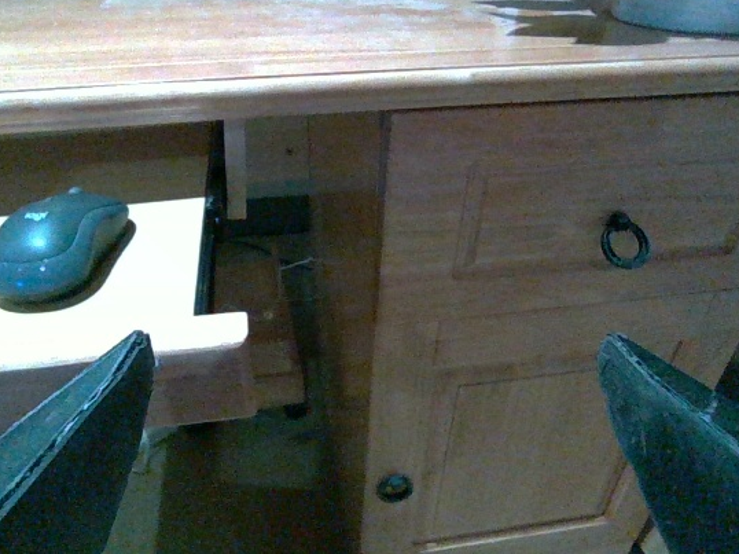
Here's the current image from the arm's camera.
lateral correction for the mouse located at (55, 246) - left
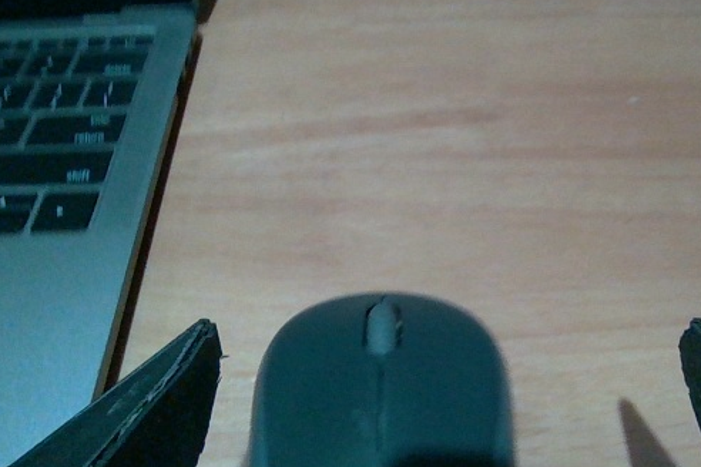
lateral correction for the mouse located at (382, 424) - left
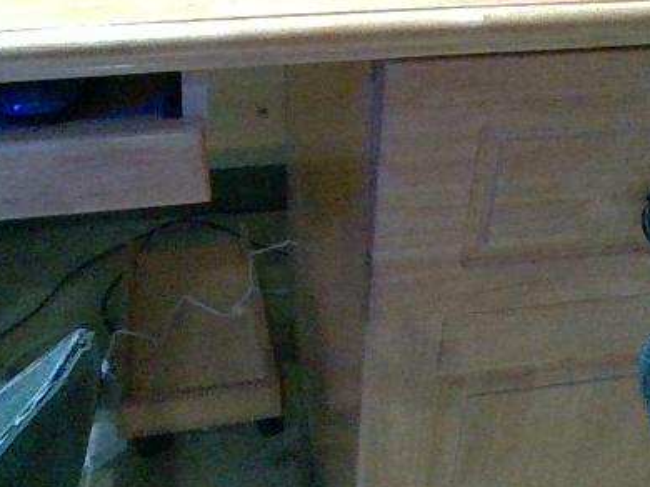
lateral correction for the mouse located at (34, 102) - left
